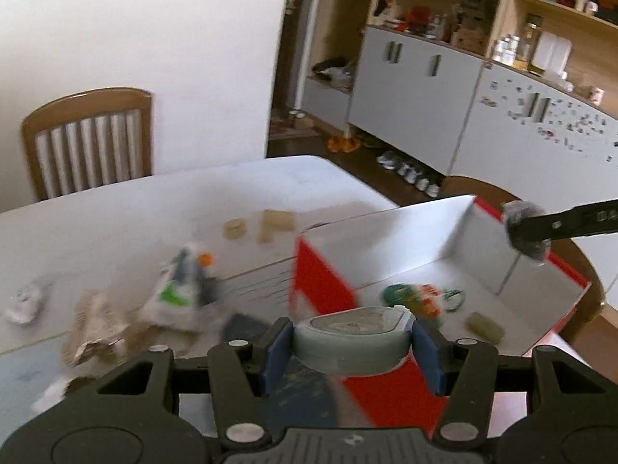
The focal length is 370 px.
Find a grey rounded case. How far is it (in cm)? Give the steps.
Location: (354, 340)
Edges: (293, 341), (410, 341)
Apparent size = 410 - 293 = 117 px
Actual size ≈ 4.2 cm
Distance from the camera = focal length × actual size / apparent size = 370 × 4.2 / 117 = 13.3 cm
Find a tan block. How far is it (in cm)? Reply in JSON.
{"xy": [485, 326], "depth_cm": 41.3}
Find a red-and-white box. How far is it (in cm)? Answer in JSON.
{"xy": [327, 283], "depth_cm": 31.6}
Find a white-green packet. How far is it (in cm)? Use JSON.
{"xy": [180, 287], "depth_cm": 32.3}
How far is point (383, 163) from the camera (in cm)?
262.2
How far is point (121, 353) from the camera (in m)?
0.264
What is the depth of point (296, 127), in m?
2.916
